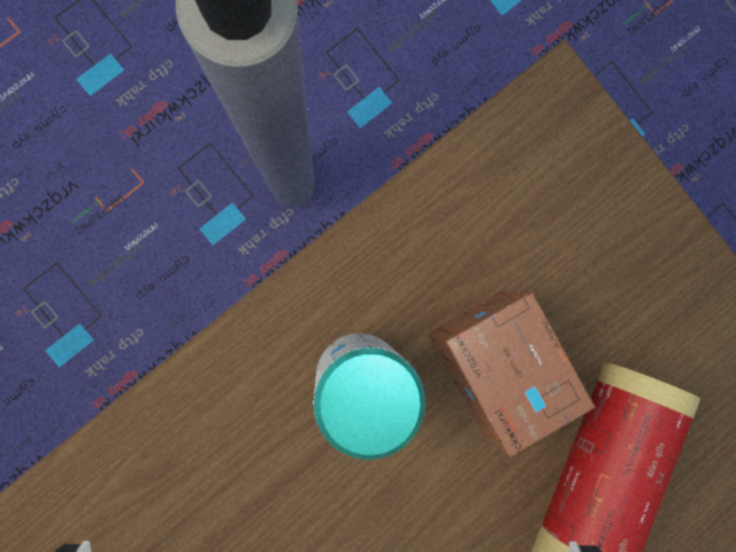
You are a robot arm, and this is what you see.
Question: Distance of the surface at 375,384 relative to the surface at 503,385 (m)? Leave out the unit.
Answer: 0.10

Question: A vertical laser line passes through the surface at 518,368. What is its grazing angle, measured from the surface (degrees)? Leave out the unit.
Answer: 90

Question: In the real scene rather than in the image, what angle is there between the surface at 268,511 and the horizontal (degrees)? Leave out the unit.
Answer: 0

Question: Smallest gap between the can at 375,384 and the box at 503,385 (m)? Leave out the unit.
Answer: 0.03

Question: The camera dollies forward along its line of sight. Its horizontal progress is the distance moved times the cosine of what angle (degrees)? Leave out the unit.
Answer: 86

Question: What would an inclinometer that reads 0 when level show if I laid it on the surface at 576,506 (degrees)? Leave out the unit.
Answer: 56

